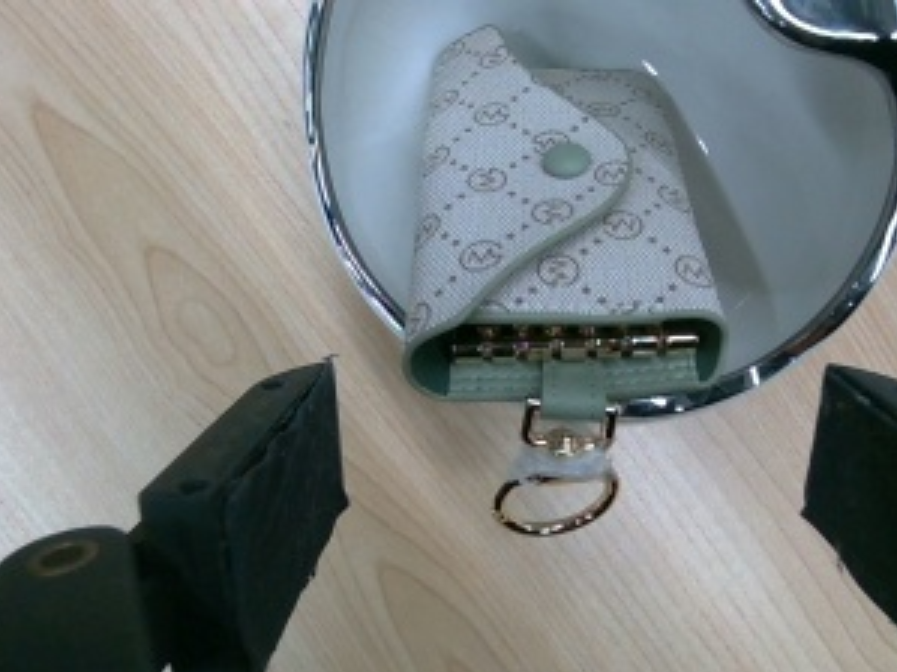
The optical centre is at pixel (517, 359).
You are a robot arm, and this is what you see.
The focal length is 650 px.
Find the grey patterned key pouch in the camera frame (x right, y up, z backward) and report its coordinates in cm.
(0.9, 0.7, -12.3)
